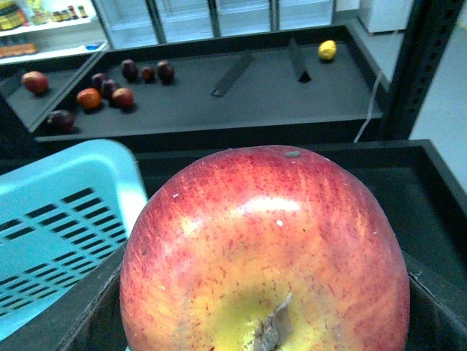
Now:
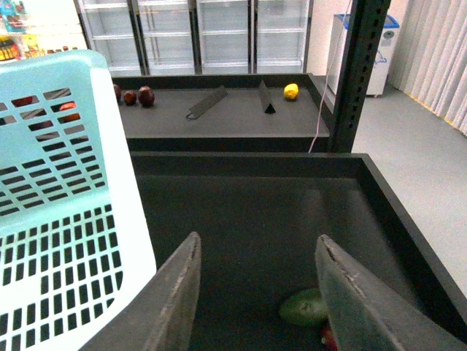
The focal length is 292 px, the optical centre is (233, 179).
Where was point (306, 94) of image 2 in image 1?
[345, 51]
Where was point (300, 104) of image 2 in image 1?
[338, 66]
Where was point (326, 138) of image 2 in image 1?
[378, 119]
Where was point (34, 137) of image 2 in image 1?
[59, 238]
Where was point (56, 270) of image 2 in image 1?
out of view
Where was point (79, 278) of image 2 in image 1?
out of view
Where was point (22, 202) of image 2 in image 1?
[59, 286]
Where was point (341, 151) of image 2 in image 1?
[398, 138]
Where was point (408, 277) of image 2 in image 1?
out of view
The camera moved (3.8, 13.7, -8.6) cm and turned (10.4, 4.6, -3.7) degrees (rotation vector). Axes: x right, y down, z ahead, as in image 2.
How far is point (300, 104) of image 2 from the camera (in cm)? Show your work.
Match in image 1: (338, 66)
Lens distortion: small
With the camera's turn undone = (338, 66) rotated by (-10.4, -4.6, 3.7) degrees = (313, 131)
Parallax in y = 131 − 104 = 27 px
Pixels from centre = 131 − 179 = -48 px
Depth = (focal length × move down − pixels from centre × move ahead) ÷ parallax = (292 × 13.7 − (-48) × (-8.6)) ÷ 27 = (4000.4 − 412.8) ÷ 27 = 3587.6 ÷ 27 = 132.9 cm
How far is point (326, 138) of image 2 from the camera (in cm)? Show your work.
Match in image 1: (378, 119)
Lens distortion: small
With the camera's turn undone = (378, 119) rotated by (-10.4, -4.6, 3.7) degrees = (349, 182)
Parallax in y = 182 − 138 = 44 px
Pixels from centre = 182 − 179 = 3 px
Depth = (focal length × move down − pixels from centre × move ahead) ÷ parallax = (292 × 13.7 − 3 × (-8.6)) ÷ 44 = (4000.4 − (-25.8)) ÷ 44 = 4026.2 ÷ 44 = 91.5 cm
